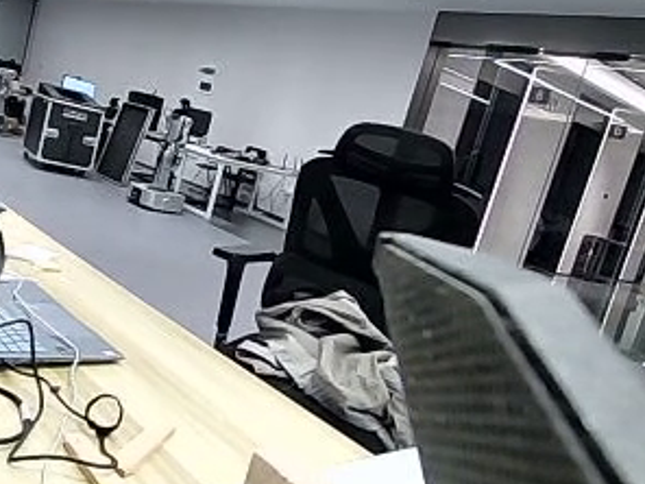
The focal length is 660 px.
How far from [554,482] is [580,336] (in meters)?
0.014

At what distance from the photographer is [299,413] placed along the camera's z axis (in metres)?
0.916

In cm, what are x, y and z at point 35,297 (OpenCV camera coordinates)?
(-46.0, 9.0, 99.7)

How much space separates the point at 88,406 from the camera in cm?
70.7

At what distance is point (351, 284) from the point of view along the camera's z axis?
5.837 ft

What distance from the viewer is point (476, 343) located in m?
0.074

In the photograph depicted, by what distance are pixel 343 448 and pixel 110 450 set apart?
0.315 m

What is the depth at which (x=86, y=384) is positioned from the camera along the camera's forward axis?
77.2 centimetres

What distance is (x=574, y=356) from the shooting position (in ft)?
0.225

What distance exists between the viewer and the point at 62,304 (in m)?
1.044

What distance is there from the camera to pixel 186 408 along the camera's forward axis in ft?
2.652

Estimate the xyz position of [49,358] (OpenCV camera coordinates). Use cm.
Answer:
(-34.4, 14.8, 78.6)

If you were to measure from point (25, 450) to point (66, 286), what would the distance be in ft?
1.941

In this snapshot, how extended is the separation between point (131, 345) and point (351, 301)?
2.671 ft

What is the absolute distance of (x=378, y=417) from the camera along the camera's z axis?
1.435 m

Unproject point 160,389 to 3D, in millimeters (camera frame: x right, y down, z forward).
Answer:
(-210, 192, 835)
